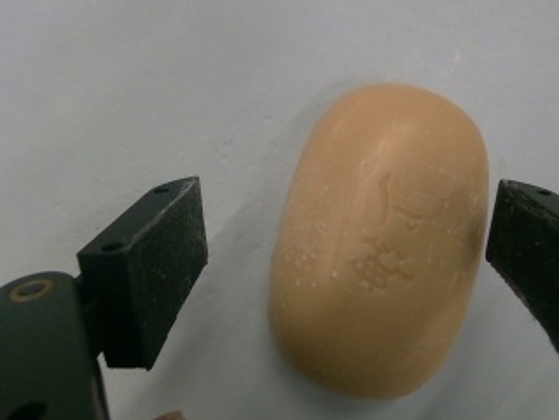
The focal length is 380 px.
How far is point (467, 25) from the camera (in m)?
0.138
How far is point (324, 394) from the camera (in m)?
0.124
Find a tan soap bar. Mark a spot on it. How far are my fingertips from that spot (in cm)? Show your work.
Where the fingertips would meet: at (340, 193), depth ≈ 10.8 cm
Tan soap bar: at (376, 259), depth ≈ 10.1 cm
Ahead = object depth − fingertip depth = 10.1 − 10.8 = -0.7 cm
Right of the fingertips ≈ 0.9 cm
Down from the fingertips ≈ 1.8 cm
Total distance = √(ahead² + right² + down²) = √((-0.7)² + 0.9² + 1.8²) = 2.1 cm
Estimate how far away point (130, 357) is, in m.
0.073
